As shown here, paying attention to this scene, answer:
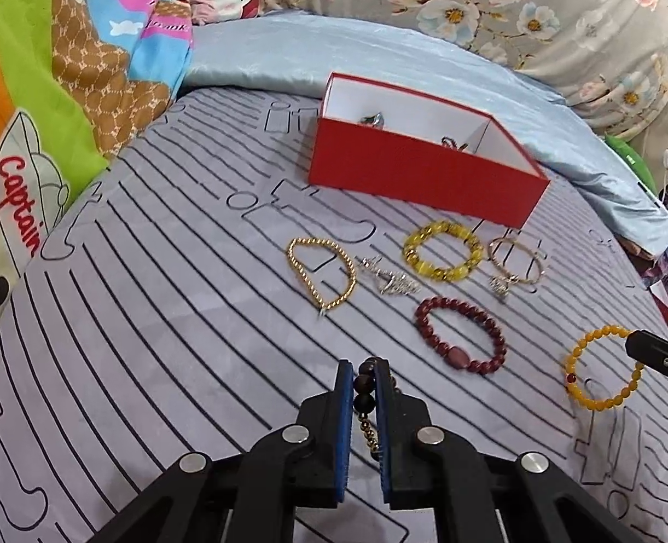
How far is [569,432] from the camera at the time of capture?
0.17 metres

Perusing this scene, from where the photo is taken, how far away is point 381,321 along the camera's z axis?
210 mm

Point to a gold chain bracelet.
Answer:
(321, 273)

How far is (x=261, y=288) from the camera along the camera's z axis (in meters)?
0.21

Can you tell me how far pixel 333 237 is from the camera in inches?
9.96

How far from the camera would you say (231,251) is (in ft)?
0.74

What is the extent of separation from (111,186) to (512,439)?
0.36m

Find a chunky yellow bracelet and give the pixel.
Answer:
(442, 252)

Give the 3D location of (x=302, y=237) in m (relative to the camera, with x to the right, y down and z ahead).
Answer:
(-0.023, -0.025, 0.246)

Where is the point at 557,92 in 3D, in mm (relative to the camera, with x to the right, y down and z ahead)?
(870, -729, 982)

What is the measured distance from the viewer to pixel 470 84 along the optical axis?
2.211 feet

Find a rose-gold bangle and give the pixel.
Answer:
[518, 259]

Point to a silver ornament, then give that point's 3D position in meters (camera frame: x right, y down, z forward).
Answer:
[389,281], at (0.039, 0.007, 0.234)

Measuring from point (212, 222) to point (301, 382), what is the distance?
0.14 metres

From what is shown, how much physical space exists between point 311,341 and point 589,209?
51.1 centimetres

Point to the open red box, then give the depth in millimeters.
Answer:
(429, 183), 286 millimeters

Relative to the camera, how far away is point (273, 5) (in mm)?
910

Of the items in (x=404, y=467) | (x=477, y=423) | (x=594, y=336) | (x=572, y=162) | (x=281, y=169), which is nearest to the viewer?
(x=404, y=467)

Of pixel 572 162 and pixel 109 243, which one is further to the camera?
pixel 572 162

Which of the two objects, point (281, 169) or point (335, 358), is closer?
point (335, 358)

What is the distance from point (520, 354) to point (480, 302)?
0.167 ft

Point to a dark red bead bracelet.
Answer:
(460, 334)

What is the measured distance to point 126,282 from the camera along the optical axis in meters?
0.19
